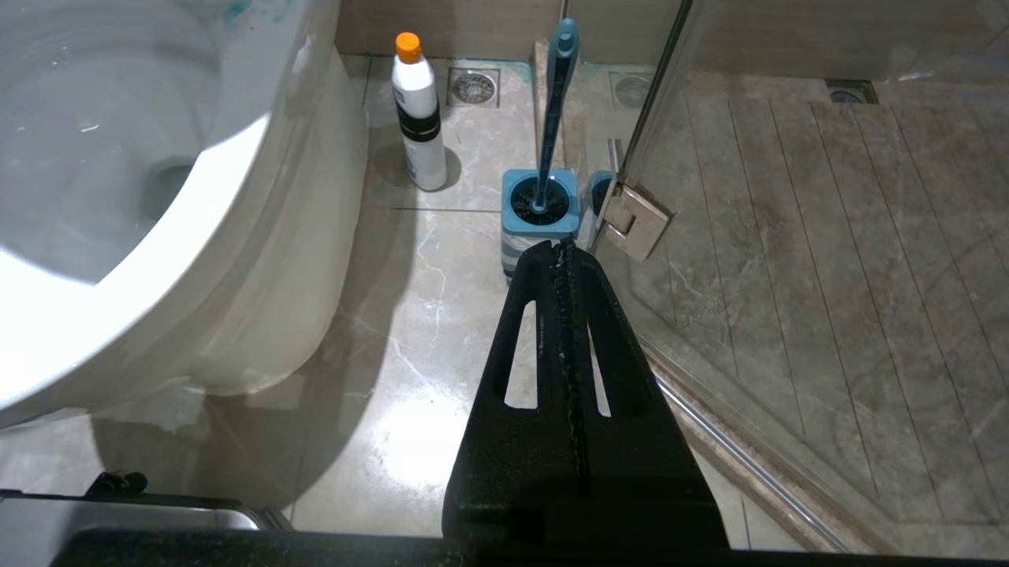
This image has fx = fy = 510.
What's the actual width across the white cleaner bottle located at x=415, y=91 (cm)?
My estimate is 5.5 cm.
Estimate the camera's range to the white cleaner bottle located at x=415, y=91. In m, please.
I'd say 0.658 m.
